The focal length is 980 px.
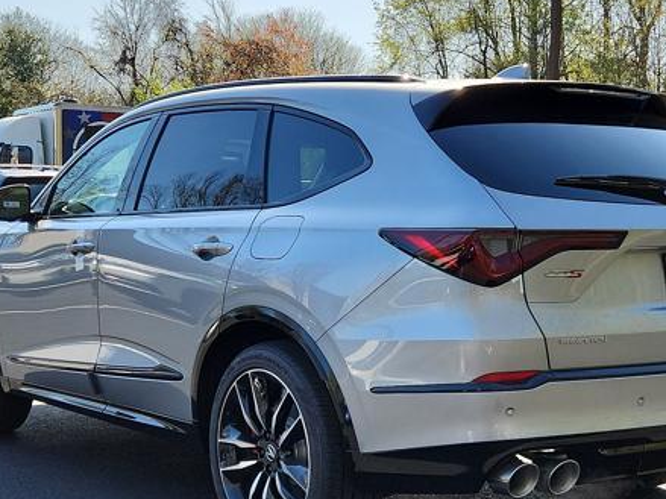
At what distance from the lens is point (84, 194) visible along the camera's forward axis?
5054mm

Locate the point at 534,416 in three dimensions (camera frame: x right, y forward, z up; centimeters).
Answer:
(62, 296, -51)

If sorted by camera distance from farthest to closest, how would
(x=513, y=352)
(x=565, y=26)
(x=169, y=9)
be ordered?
(x=169, y=9), (x=565, y=26), (x=513, y=352)

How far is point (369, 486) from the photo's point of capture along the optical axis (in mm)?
3259

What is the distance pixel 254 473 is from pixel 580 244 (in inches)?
63.1

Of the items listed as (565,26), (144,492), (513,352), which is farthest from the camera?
(565,26)

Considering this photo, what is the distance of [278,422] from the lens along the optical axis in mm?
3654

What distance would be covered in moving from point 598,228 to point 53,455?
354 cm

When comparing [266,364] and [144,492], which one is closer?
[266,364]

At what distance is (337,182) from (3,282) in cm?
262

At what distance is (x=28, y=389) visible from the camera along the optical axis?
17.4 ft

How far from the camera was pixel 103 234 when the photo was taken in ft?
15.1

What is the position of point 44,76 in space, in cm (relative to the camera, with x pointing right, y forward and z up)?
(-1626, 5655, 975)

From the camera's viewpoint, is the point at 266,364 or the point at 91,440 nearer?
the point at 266,364

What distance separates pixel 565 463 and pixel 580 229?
0.74 meters

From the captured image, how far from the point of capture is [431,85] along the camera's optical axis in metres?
3.58

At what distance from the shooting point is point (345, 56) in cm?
5616

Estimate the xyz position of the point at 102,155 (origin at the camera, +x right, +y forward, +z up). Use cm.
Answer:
(-118, 511, 48)

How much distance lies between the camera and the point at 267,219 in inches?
148

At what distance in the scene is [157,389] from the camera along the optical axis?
424 centimetres

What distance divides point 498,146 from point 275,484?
1508 millimetres

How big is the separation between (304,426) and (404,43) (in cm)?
3248

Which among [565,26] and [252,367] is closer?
[252,367]
